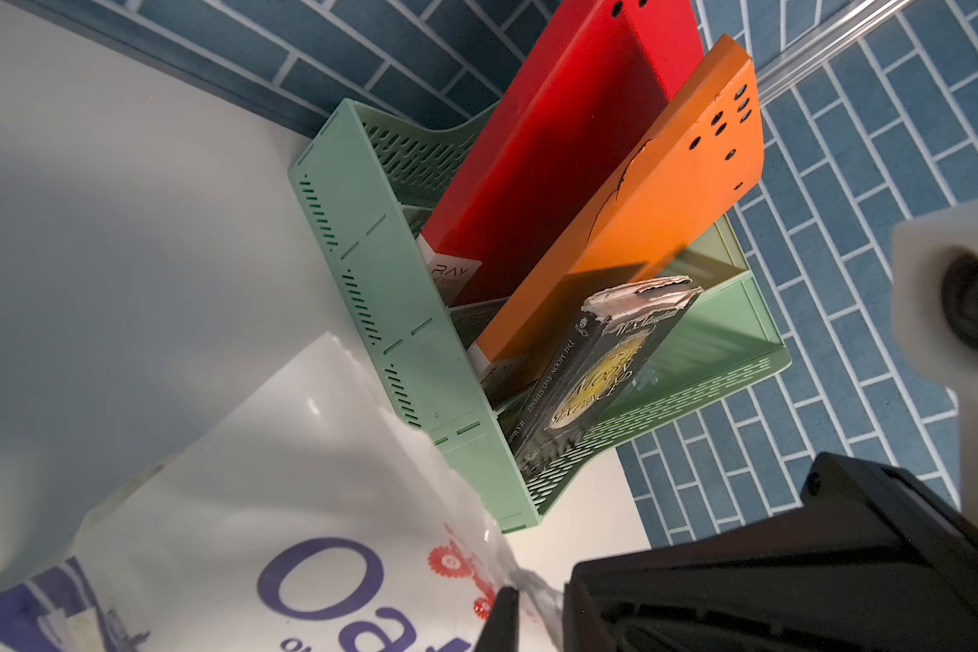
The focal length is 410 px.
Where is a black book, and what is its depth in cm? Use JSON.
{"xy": [625, 321], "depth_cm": 25.4}
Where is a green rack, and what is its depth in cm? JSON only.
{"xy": [374, 166], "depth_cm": 29.2}
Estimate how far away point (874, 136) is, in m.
0.539
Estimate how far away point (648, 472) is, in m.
0.707
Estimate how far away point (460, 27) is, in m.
0.352
